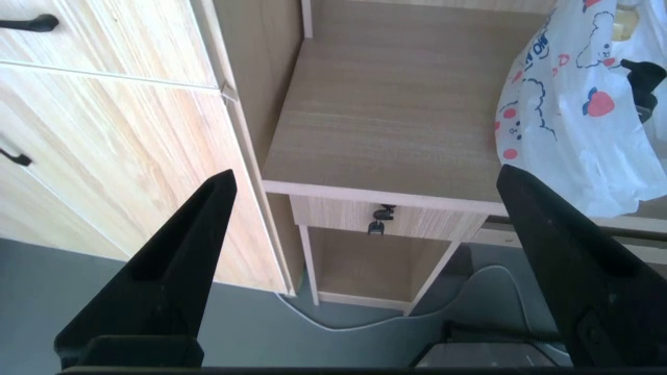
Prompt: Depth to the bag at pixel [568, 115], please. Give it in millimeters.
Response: Approx. 382 millimeters

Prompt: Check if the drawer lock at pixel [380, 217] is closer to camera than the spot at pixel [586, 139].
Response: No

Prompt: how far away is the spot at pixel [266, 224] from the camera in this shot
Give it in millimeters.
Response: Approx. 661 millimeters

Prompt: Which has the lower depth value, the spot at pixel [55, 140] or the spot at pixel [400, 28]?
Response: The spot at pixel [55, 140]

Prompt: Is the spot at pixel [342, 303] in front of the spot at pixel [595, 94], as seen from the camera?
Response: No

